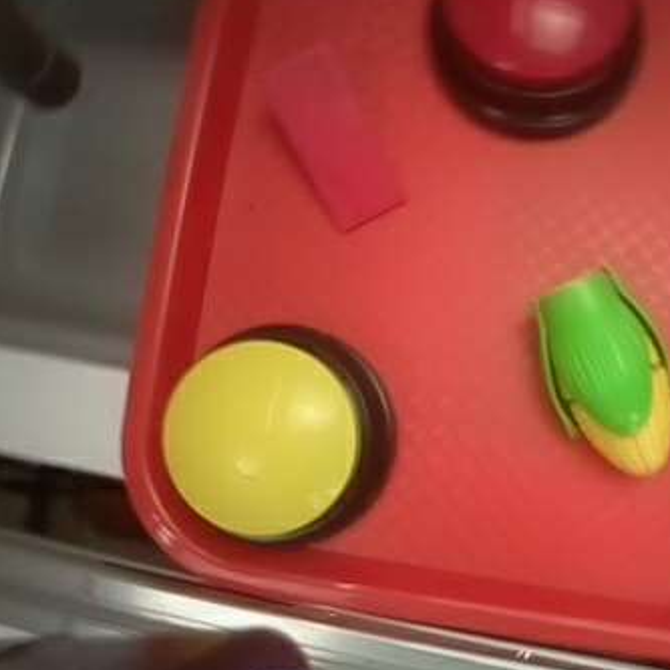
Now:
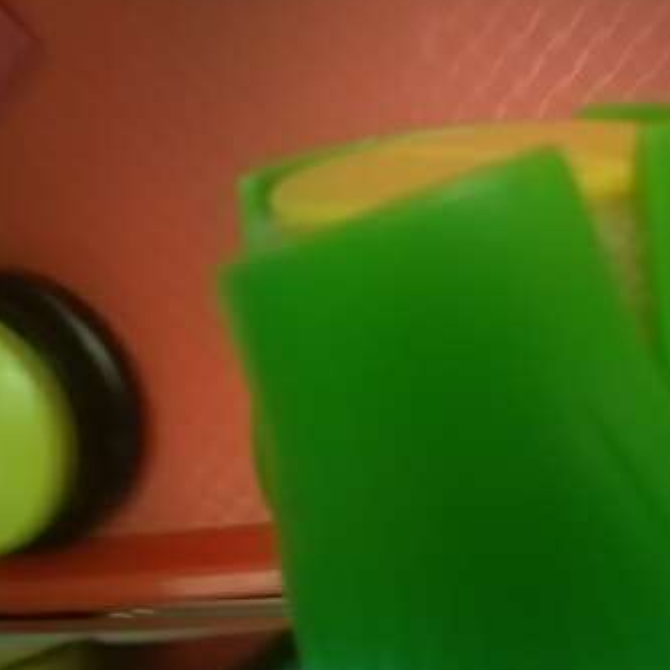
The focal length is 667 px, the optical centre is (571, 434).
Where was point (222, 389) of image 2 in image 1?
[455, 464]
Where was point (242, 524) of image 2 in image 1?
[431, 565]
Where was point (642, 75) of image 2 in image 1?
out of view
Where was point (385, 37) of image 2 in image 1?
[642, 271]
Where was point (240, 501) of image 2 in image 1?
[443, 550]
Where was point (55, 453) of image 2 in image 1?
[344, 476]
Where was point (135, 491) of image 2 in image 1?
[361, 520]
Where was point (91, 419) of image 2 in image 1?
[365, 459]
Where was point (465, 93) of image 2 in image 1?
out of view
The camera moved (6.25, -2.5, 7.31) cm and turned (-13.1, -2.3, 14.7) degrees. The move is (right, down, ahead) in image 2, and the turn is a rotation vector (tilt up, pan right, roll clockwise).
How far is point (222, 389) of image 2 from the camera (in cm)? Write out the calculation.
Match in image 1: (455, 464)
Lens distortion: too large to triangulate
Depth ~ 18.9 cm
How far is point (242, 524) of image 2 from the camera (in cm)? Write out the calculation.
Match in image 1: (431, 565)
Lens distortion: small
Corrected for the turn = (431, 565) rotated by (13.1, 2.3, -14.7) degrees = (479, 439)
Disparity in x = 479 - 242 = 237 px
Pixels from centre = 479 - 571 = -92 px
Depth = (focal length * move right - pixels from centre * move ahead) / disparity = (667 * 6.25 - (-92) * 7.31) / 237 = (4168.75 - (-672.52)) / 237 = 4841.27 / 237 = 20.4 cm
